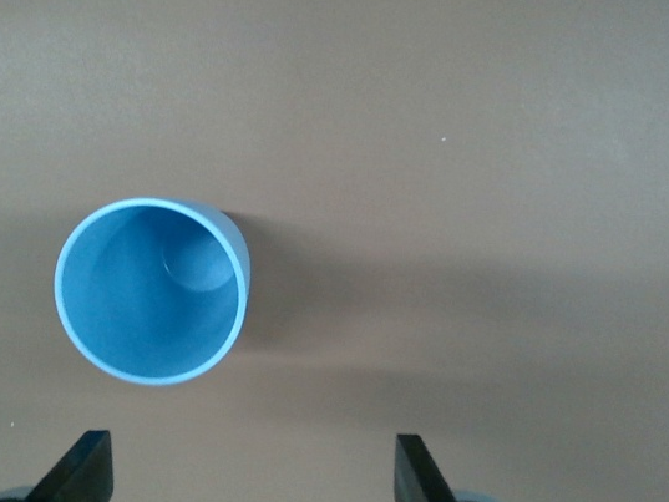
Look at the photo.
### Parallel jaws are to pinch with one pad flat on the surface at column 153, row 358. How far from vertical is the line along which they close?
87°

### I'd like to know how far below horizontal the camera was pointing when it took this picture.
79°

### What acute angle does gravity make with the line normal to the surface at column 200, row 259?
2°

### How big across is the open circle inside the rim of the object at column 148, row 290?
74mm

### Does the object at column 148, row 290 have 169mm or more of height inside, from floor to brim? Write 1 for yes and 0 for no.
0

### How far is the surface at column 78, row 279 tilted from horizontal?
86°

